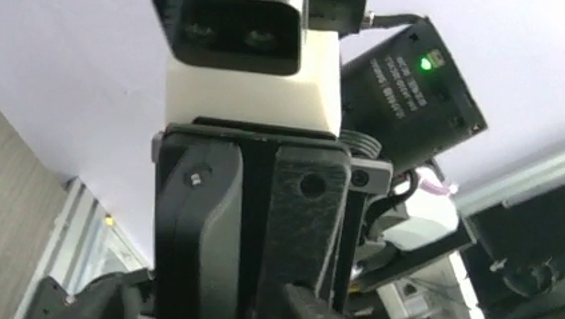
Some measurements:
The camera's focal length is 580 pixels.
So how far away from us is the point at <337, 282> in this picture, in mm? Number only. 205
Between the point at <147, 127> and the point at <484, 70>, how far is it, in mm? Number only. 432
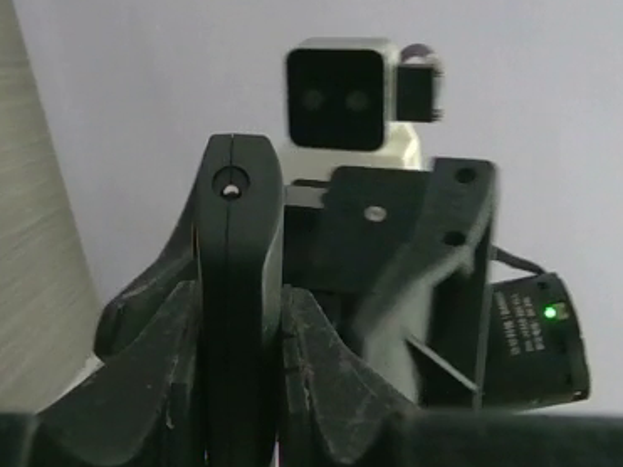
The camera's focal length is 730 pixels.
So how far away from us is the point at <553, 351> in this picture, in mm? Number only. 305
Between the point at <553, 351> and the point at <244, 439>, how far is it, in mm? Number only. 220
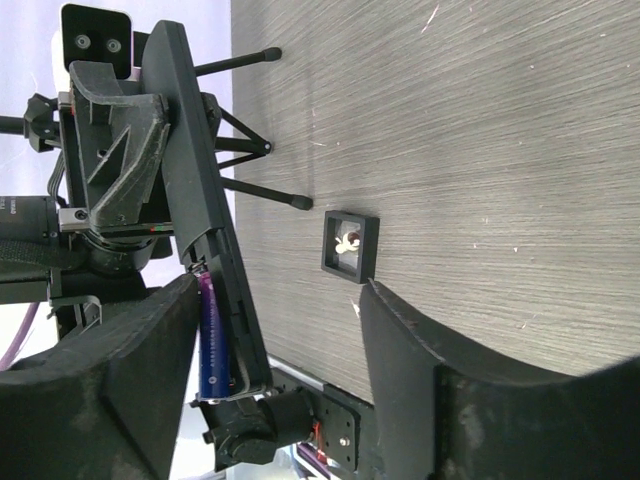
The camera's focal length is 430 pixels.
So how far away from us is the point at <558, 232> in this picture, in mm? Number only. 307
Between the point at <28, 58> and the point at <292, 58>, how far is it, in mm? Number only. 423
